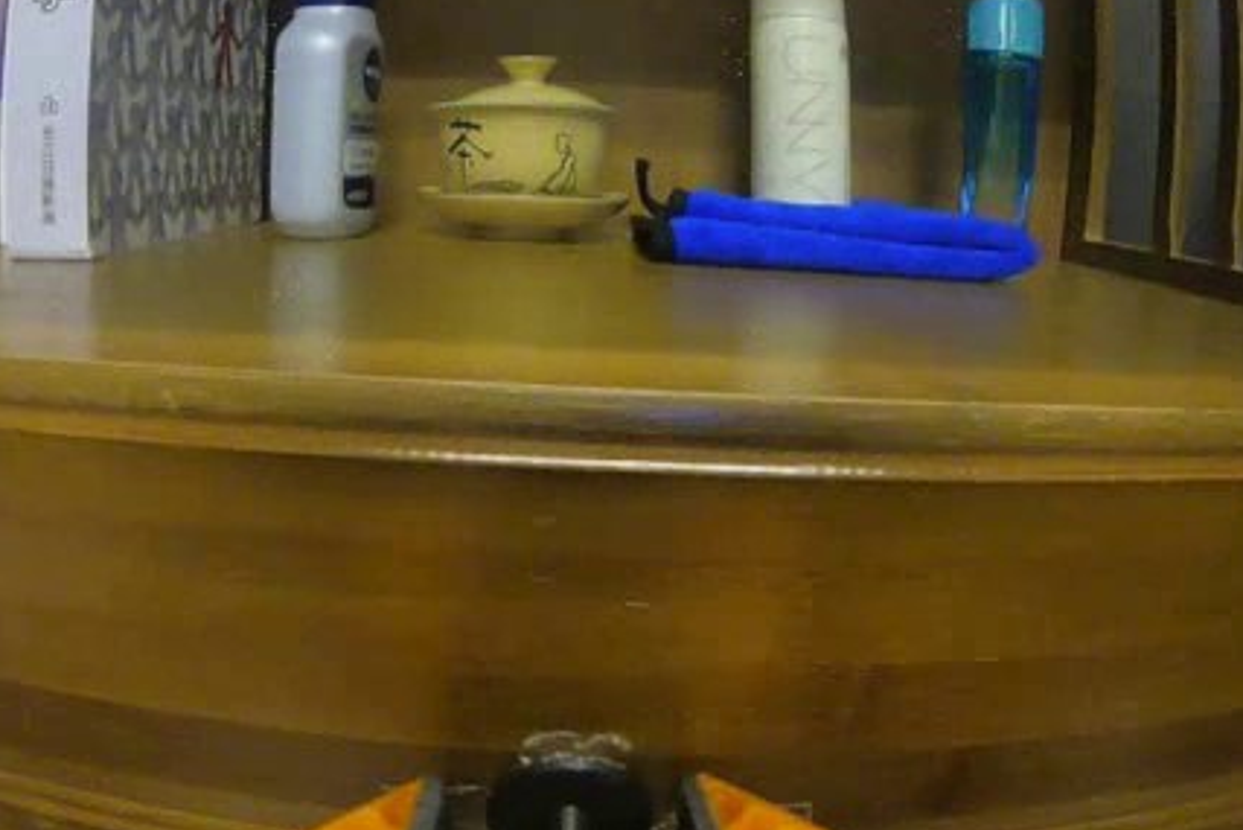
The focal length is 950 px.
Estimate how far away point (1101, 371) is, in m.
0.18
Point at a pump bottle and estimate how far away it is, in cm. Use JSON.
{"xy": [799, 53], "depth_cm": 37.9}
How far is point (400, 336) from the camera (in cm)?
18.4
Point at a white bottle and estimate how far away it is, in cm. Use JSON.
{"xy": [327, 91], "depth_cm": 33.6}
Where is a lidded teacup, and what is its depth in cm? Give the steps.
Pixel: (522, 141)
Edge pixels: (441, 148), (606, 148)
Size in pixels = 606 - 441 = 165 px
Actual size ~ 6.6 cm
Depth = focal length * actual size / size in pixels = 950 * 6.6 / 165 = 38.0 cm
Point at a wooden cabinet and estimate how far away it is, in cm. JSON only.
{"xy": [563, 592], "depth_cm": 15.0}
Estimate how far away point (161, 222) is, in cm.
32.9
